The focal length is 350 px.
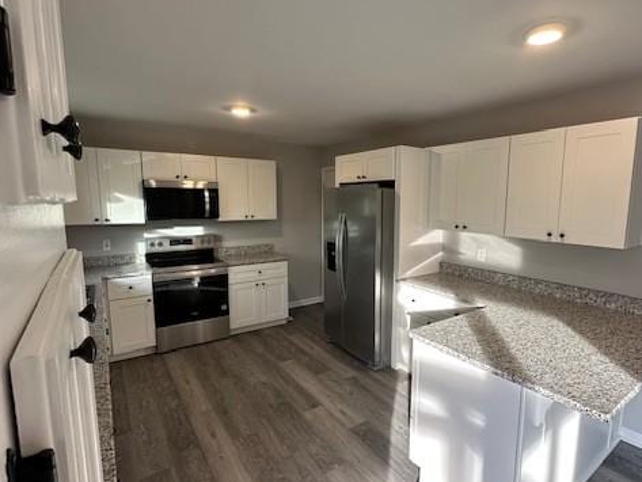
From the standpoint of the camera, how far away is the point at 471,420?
161 cm

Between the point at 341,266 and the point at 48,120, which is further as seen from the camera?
the point at 341,266

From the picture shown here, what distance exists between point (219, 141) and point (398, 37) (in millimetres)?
3173

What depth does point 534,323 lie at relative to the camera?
79.0 inches

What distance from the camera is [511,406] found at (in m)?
1.44

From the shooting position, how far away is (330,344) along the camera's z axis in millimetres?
3859

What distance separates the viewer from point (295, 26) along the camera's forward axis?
1685 millimetres

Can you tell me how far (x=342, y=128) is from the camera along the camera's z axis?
153 inches

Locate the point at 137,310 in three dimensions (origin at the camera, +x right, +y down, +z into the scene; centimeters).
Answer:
(-175, 67, 358)

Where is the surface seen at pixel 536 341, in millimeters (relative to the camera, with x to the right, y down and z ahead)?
(1129, 523, 1741)

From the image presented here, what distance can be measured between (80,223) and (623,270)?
4494mm

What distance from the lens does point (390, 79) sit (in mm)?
2318

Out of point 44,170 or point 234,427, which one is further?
point 234,427

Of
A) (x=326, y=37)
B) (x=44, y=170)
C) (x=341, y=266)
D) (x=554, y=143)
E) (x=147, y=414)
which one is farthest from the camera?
(x=341, y=266)

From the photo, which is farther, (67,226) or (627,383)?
(67,226)

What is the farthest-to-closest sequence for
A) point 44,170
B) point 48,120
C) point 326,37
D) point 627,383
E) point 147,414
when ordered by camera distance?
1. point 147,414
2. point 326,37
3. point 627,383
4. point 48,120
5. point 44,170

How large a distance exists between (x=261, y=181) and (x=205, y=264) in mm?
1205

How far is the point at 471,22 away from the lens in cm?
156

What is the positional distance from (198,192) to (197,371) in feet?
6.12

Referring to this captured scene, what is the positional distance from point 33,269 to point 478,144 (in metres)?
2.87

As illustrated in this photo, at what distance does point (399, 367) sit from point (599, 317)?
1694mm

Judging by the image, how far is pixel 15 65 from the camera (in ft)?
1.14

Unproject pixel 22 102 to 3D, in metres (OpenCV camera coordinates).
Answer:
(-0.28, -0.13, 0.36)
